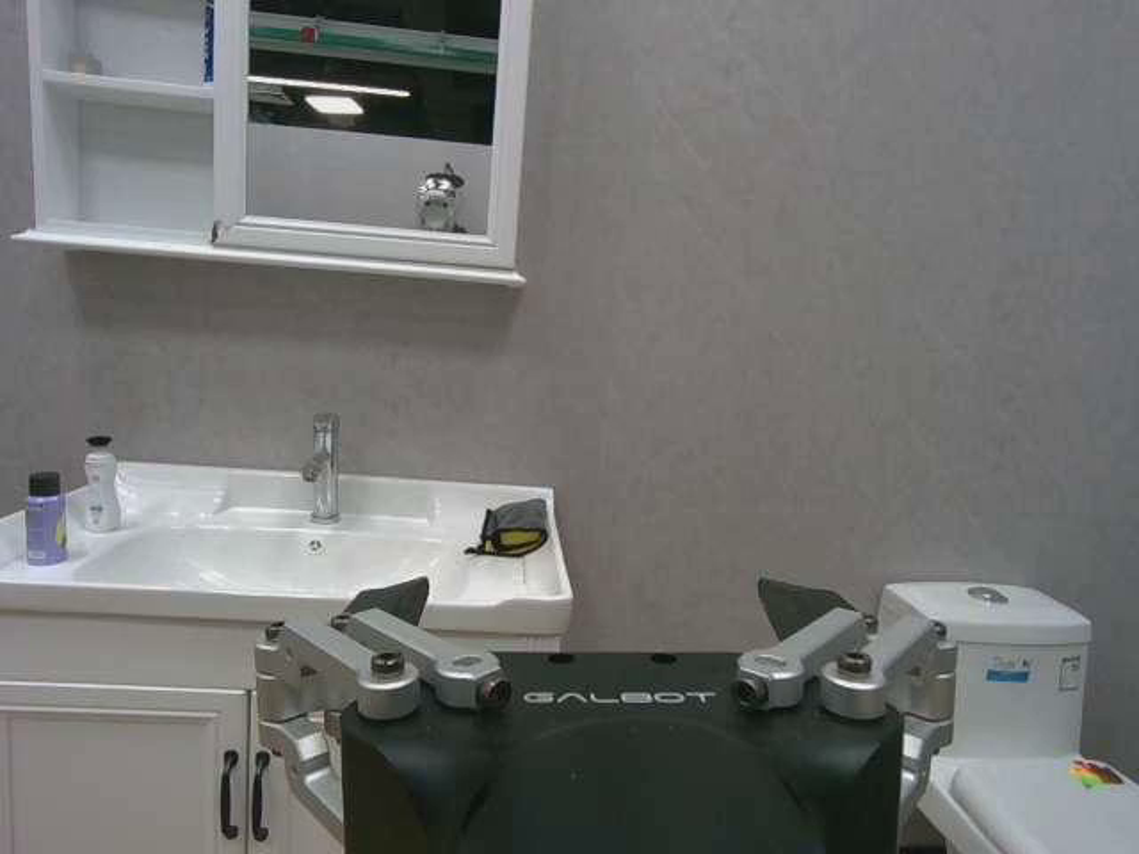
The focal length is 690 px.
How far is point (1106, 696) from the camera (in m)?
1.44
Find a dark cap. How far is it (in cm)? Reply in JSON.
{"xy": [100, 442], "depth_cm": 104.1}
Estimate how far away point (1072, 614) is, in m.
1.27
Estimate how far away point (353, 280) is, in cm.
121.1
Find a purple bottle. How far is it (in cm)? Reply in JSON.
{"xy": [45, 518], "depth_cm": 90.6}
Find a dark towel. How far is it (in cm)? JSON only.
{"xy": [518, 529], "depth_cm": 111.3}
